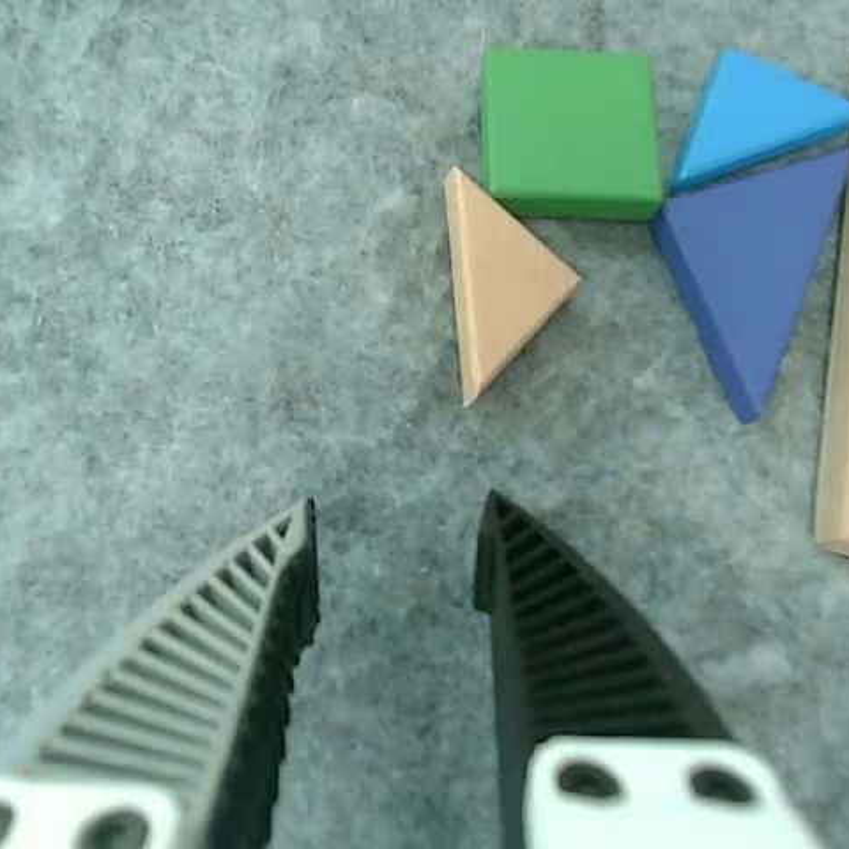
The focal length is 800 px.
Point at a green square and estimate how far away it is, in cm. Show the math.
Location: (570, 137)
Edge pixels: (483, 131), (654, 136)
Size in the image = sqrt((654 - 483)**2 + (136 - 131)**2) = 171 px
Physical size ~ 3.5 cm
Depth = focal length * physical size / size in the image = 800 * 3.5 / 171 = 16.4 cm
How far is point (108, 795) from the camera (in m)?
0.071
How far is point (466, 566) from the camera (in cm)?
14.9
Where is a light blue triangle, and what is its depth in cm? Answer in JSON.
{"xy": [763, 114], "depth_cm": 16.8}
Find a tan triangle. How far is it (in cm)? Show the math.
Location: (510, 282)
Edge pixels: (453, 287), (578, 276)
Size in the image = sqrt((578 - 453)**2 + (287 - 276)**2) = 125 px
Physical size ~ 2.5 cm
Depth = focal length * physical size / size in the image = 800 * 2.5 / 125 = 16.0 cm
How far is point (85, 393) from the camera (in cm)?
15.0
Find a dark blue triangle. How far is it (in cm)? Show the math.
Location: (738, 243)
Edge pixels: (654, 236), (805, 289)
Size in the image = sqrt((805 - 654)**2 + (289 - 236)**2) = 160 px
Physical size ~ 3.1 cm
Depth = focal length * physical size / size in the image = 800 * 3.1 / 160 = 15.5 cm
